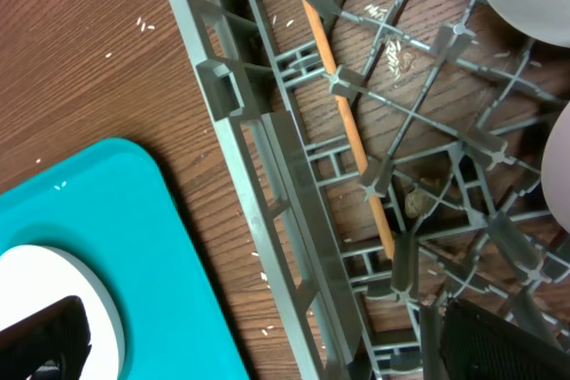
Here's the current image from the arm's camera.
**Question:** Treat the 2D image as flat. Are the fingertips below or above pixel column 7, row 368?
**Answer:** Above.

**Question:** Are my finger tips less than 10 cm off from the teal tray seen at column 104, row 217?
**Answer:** Nope.

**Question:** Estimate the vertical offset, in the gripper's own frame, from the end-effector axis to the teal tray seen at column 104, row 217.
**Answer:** Down: 10.9 cm.

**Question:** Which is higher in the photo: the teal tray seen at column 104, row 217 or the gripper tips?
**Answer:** The teal tray seen at column 104, row 217.

